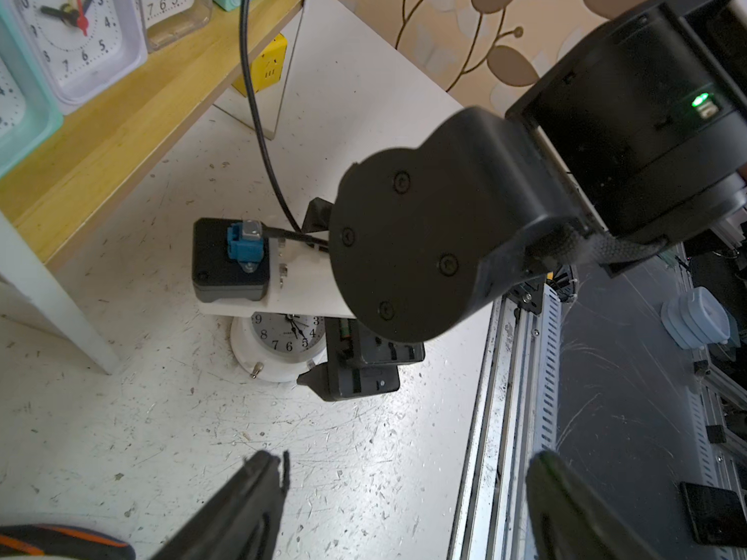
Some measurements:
Are the gripper fingertips closer than 0.15 metres to the orange-and-black handle? (yes/no)

no

Camera frame question: should the TCP go up or down to point at the clock seen at (76, 13)?

up

Along the direction of approach, how far does the clock seen at (76, 13) lie ahead of the tips?

0.121 metres

Side offset from my fingertips to the clock seen at (76, 13)?

left 0.146 metres

